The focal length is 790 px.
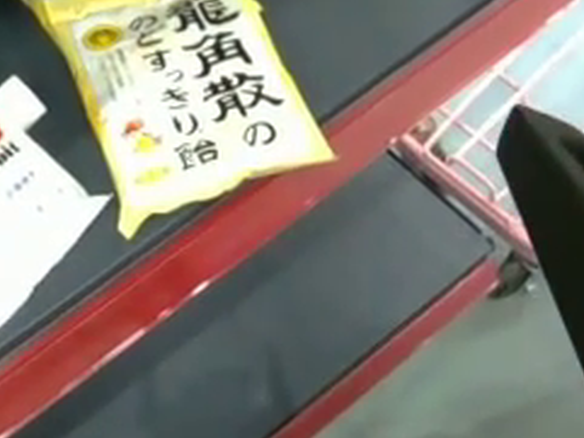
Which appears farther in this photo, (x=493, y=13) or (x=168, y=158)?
(x=493, y=13)

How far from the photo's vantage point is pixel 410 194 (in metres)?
0.95

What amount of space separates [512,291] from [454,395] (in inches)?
5.51

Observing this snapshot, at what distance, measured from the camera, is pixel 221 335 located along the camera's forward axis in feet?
2.83

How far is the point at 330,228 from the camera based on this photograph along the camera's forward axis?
924mm

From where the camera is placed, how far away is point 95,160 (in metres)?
0.48

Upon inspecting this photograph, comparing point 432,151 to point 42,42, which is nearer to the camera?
point 42,42

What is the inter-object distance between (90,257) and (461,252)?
555mm

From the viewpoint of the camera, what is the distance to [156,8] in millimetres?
526

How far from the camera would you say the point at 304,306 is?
88.4 centimetres

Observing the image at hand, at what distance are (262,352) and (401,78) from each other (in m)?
0.41

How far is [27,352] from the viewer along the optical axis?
43.4 cm

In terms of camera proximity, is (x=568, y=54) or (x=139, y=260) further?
(x=568, y=54)

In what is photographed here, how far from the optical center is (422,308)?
0.90 m

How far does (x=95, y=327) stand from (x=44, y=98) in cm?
16.0

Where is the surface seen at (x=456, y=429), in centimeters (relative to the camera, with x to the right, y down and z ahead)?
(17.7, 23.4, 95.6)

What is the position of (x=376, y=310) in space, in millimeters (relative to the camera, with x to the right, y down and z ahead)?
(85, 97, 888)
